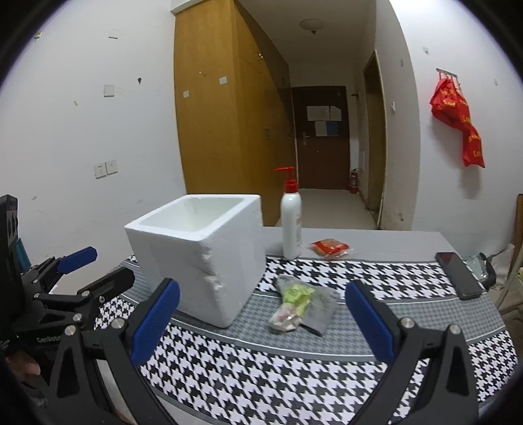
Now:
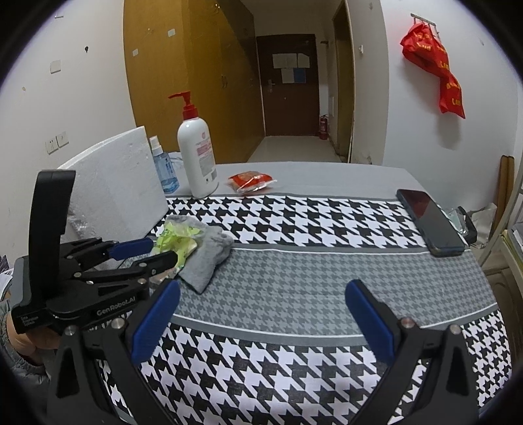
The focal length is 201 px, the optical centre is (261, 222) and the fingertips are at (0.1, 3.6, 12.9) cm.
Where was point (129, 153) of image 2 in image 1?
[252, 219]
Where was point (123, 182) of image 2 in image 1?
[246, 245]
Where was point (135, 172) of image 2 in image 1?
[254, 236]
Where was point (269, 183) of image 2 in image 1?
[347, 250]
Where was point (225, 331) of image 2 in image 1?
[346, 358]
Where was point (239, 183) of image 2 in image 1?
[324, 249]
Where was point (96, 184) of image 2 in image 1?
[233, 247]
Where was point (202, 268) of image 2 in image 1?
[326, 318]
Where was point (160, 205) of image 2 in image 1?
[263, 264]
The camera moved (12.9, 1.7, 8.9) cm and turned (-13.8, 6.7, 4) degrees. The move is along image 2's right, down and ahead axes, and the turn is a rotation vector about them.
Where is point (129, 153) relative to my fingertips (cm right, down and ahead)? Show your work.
Match in image 1: (252, 219)
Lens distortion: too large to triangulate
Estimated depth ≈ 22.6 cm
Right of the camera ≈ -18.7 cm
Down from the camera ≈ -9.8 cm
Offset = (right, down, depth) − fingertips = (-18.7, -9.8, 22.6) − (0.1, 3.6, 12.9) = (-18.8, -13.4, 9.7) cm
Between the fingers? no
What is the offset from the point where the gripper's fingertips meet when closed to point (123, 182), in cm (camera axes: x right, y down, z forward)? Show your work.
Match in image 1: (246, 245)
Lens distortion: too large to triangulate
Estimated depth ≈ 22.2 cm
Right of the camera ≈ -19.0 cm
Down from the camera ≈ -5.4 cm
Offset = (right, down, depth) − fingertips = (-19.0, -5.4, 22.2) − (0.1, 3.6, 12.9) = (-19.1, -9.0, 9.3) cm
Between the fingers? no
